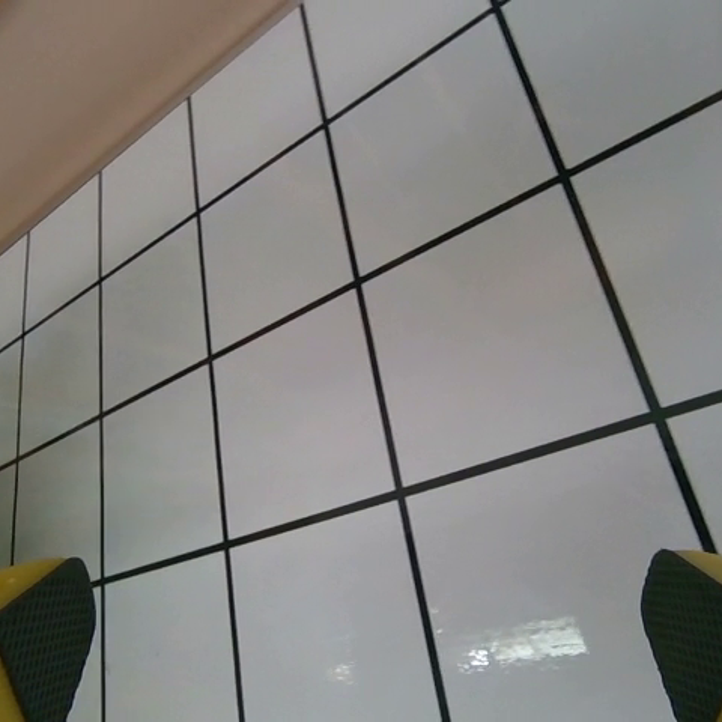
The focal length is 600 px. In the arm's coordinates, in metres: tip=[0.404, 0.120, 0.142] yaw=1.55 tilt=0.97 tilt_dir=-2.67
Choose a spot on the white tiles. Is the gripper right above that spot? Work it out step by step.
White tiles: pixel (476, 376)
Spot straight below the gripper: (592, 582)
Error right in the image ≈ -0.033 m
Error up in the image ≈ 0.077 m
Image right, in the arm's axes = (cos(yaw), sin(yaw)) = (cos(1.55), sin(1.55)) = (0.021, 1.000)
Image up, in the arm's axes = (-sin(yaw), cos(yaw)) = (-1.000, 0.021)
Move = error right × image right + error up × image up = -0.033 × (0.021, 1.000) + 0.077 × (-1.000, 0.021) = (-0.078, -0.031) m
New position = tip + move = (0.404, 0.120) + (-0.078, -0.031) = (0.326, 0.089) m
Length of the move = √((-0.078)² + (-0.031)²) = 0.084 m
Lined up (within 0.02 m)? 0.084 ≥ 0.02, so no
